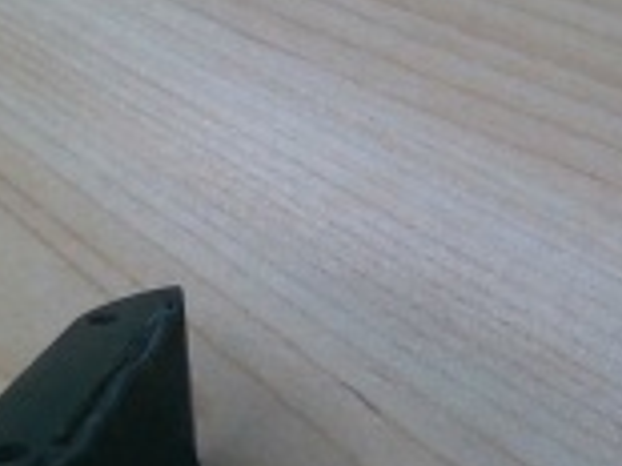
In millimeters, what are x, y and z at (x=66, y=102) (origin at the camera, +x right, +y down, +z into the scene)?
(-37, -20, 140)

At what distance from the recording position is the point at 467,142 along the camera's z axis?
0.13 m

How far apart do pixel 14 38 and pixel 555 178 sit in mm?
90

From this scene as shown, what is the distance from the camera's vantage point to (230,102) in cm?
13.7

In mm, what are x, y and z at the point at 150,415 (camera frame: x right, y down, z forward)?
(-14, 16, 78)

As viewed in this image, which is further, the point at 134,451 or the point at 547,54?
the point at 547,54

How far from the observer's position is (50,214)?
0.13 meters

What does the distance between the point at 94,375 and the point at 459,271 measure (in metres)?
0.06

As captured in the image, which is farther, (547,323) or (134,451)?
(547,323)

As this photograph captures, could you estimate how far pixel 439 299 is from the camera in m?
0.12

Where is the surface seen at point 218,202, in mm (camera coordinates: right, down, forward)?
(-13, -4, 128)

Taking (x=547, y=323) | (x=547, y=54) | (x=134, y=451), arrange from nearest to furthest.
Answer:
(x=134, y=451) → (x=547, y=323) → (x=547, y=54)

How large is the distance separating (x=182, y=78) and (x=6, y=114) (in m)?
0.03

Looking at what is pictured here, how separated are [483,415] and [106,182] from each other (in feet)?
0.21

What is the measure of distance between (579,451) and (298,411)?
35mm

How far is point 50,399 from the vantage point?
0.07 m

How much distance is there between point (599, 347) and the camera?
0.360ft

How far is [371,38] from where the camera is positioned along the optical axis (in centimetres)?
14.2

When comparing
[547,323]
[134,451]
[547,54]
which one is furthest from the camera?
[547,54]

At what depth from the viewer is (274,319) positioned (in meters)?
0.12

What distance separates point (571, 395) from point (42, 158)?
0.274 ft

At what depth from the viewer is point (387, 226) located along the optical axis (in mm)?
123
